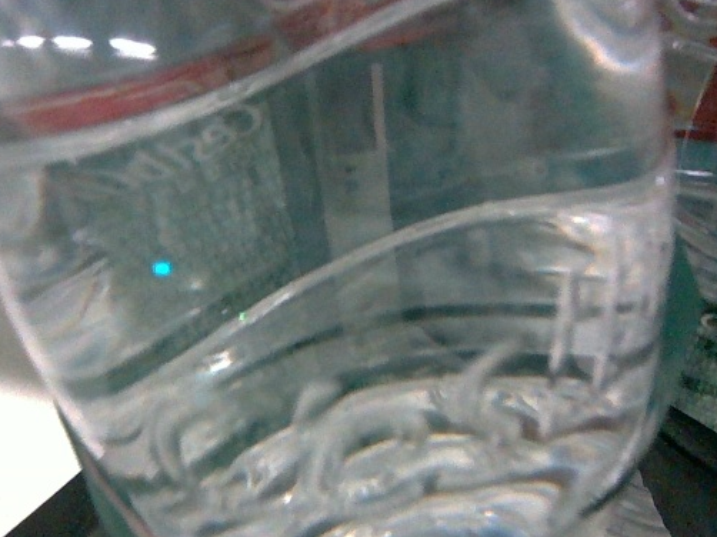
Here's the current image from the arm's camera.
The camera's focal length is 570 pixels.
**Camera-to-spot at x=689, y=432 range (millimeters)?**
82

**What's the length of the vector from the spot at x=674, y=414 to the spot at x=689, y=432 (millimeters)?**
4

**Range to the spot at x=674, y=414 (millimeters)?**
85

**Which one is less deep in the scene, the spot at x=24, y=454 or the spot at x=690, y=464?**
spot at x=690, y=464

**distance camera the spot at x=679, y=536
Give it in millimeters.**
83

